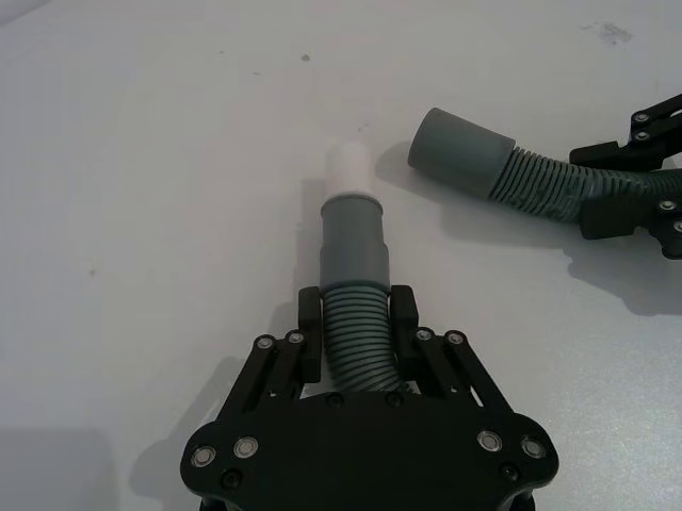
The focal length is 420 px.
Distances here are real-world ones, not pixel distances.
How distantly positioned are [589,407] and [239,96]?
6.91 inches

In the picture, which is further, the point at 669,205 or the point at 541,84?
the point at 541,84

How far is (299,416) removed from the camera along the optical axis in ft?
0.311

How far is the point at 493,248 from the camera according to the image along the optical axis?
0.158m

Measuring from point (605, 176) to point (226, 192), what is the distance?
0.135 m

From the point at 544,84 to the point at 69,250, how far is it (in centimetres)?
22.2

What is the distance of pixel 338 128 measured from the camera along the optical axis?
175 millimetres

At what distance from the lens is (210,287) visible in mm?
137

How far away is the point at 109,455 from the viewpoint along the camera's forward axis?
113 mm

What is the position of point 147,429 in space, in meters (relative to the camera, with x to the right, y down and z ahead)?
(-0.054, 0.049, 0.118)

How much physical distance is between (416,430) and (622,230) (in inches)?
4.33

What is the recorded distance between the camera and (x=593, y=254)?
16.4 centimetres

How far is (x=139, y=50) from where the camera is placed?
7.20 inches

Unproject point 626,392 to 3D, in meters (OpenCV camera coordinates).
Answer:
(0.097, 0.046, 0.141)

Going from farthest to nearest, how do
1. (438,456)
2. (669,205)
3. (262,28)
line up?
1. (262,28)
2. (669,205)
3. (438,456)

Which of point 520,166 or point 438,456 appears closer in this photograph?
point 438,456

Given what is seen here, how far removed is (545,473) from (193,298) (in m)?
0.107

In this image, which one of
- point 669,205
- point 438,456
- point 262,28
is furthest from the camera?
point 262,28

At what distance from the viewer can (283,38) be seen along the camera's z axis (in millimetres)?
197

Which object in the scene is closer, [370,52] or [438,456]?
[438,456]

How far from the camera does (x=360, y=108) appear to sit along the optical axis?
0.599 ft

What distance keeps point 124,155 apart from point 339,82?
0.096m

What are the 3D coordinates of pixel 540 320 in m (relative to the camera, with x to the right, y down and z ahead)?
(0.071, 0.023, 0.148)
